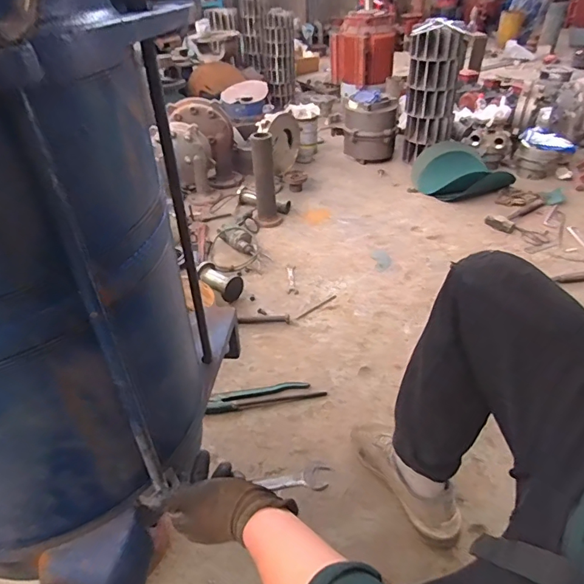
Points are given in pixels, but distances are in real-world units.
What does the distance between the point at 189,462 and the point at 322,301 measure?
2.890ft

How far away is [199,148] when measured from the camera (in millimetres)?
1892

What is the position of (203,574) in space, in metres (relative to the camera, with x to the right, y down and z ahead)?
(-0.164, 0.521, 0.834)

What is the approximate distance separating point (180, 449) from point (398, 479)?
1.573 ft

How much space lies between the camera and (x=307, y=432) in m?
1.073

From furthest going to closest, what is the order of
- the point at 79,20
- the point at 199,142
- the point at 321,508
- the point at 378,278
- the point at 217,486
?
the point at 199,142 > the point at 378,278 > the point at 321,508 > the point at 217,486 > the point at 79,20

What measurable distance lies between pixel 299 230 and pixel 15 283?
1477 mm

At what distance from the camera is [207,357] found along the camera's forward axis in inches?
29.26

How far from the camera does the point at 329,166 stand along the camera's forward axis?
2.241 m

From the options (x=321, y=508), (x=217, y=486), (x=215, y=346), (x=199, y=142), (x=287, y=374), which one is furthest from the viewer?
(x=199, y=142)

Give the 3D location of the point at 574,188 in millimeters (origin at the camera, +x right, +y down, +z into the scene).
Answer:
(1269, -465, 1984)

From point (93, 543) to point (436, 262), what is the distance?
134.1 centimetres

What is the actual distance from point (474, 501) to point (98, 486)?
2.479 feet

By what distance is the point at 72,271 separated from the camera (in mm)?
364

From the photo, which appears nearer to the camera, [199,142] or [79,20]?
[79,20]

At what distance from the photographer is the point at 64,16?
12.74 inches

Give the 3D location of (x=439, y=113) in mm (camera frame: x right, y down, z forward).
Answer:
(683, -828, 2043)

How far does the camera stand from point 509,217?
1.765 meters

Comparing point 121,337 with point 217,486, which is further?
point 217,486

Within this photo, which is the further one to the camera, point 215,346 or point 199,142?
point 199,142

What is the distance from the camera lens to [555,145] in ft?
6.389

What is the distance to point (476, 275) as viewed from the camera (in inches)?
24.80

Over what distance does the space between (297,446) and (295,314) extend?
1.490ft
